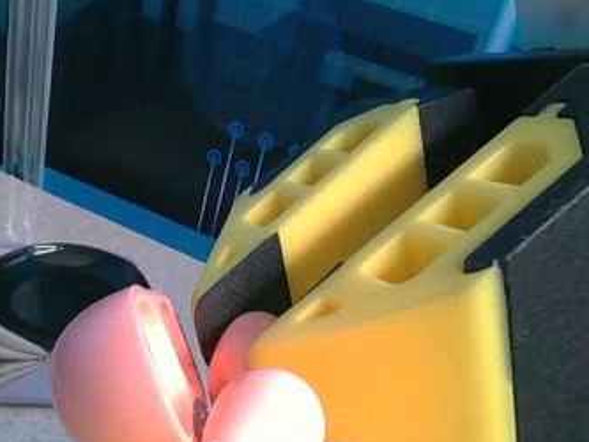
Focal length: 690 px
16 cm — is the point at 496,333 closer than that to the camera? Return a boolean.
true

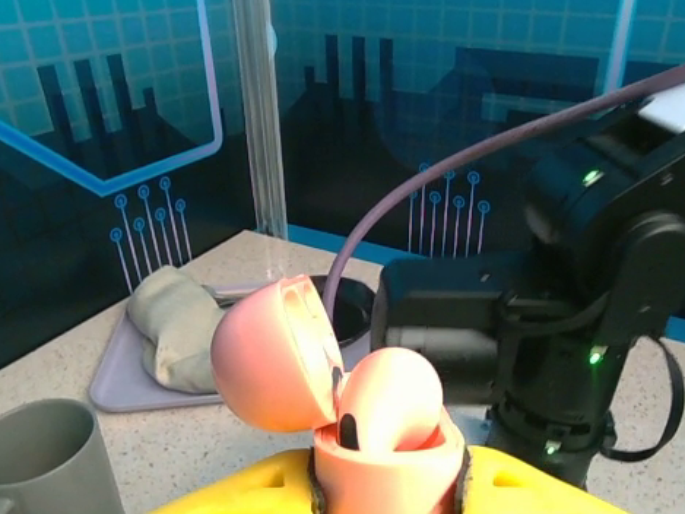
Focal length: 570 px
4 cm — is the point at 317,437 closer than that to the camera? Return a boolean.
false

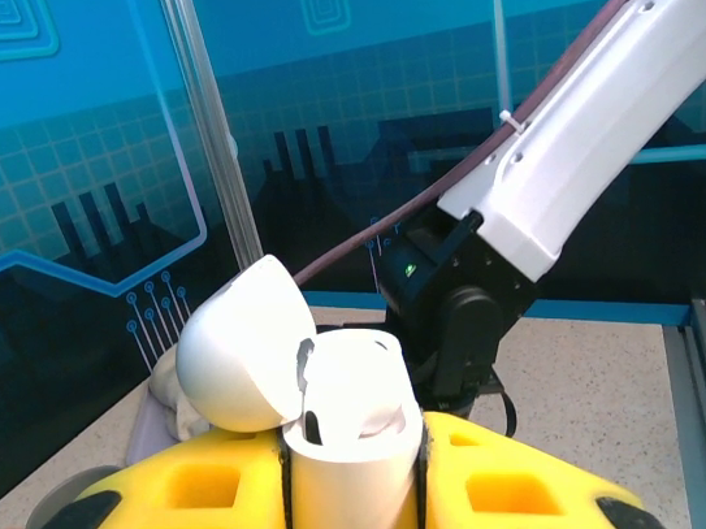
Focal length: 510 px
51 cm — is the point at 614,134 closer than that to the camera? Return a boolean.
true

